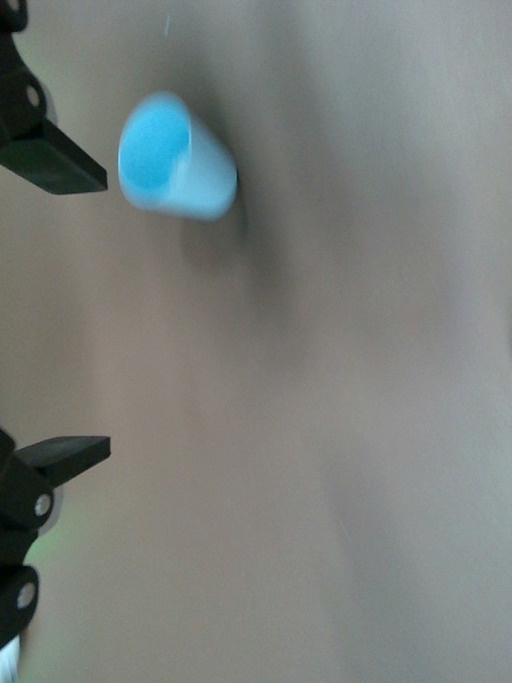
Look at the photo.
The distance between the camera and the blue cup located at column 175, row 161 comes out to 347 mm.
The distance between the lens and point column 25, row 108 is 99 mm.
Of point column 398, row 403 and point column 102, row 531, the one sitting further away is point column 102, row 531.
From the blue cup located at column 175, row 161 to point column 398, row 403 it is 268 mm.
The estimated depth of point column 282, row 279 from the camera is 363 mm.
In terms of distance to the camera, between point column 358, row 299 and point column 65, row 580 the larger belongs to point column 65, row 580.
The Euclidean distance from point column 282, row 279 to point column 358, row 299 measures 71 mm.
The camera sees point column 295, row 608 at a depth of 355 mm.
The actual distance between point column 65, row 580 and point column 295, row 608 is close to 318 mm.
